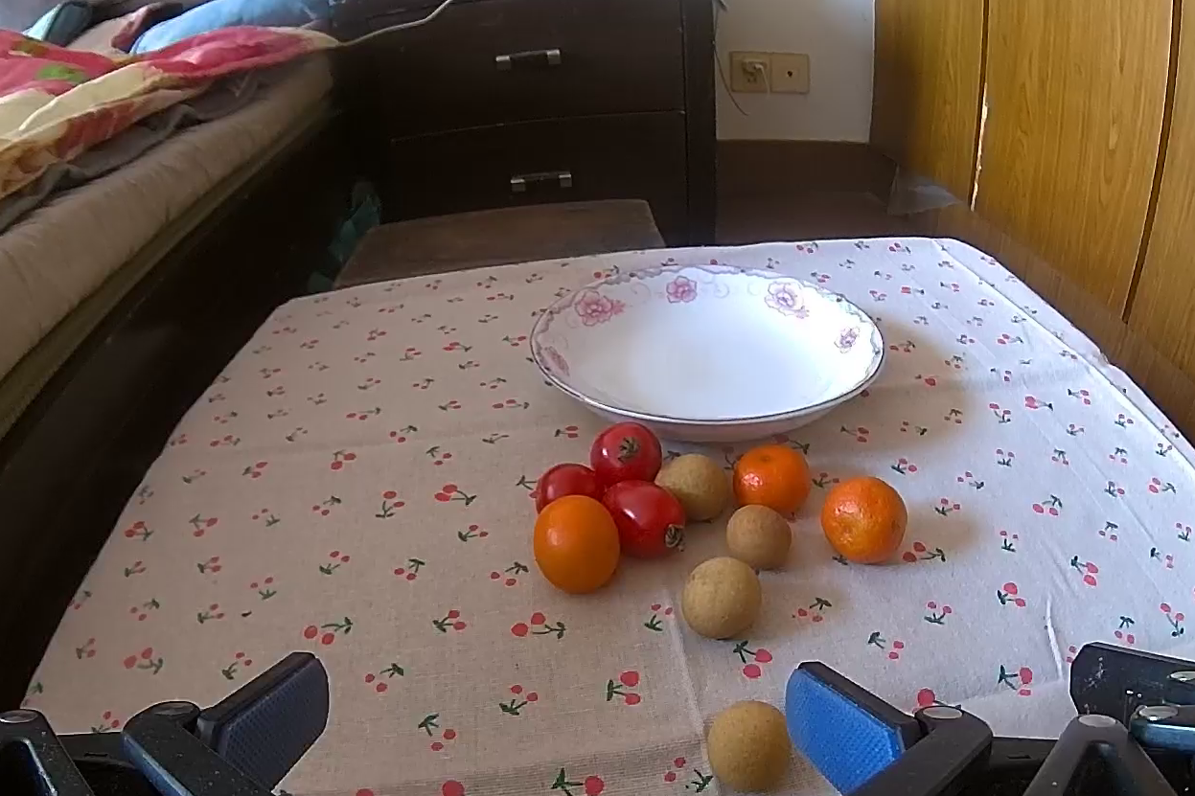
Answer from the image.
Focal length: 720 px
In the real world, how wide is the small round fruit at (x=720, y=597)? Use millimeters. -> About 29 millimeters across.
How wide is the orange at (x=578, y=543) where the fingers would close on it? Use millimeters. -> Close to 32 millimeters.
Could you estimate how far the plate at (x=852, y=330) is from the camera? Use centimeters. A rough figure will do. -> 37 centimeters.
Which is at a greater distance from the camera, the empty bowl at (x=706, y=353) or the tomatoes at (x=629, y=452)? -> The empty bowl sits farther back.
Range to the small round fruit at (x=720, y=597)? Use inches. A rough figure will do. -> I'd say 9 inches.
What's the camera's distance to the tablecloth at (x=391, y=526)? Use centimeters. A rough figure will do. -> The tablecloth at (x=391, y=526) sits about 31 centimeters away.
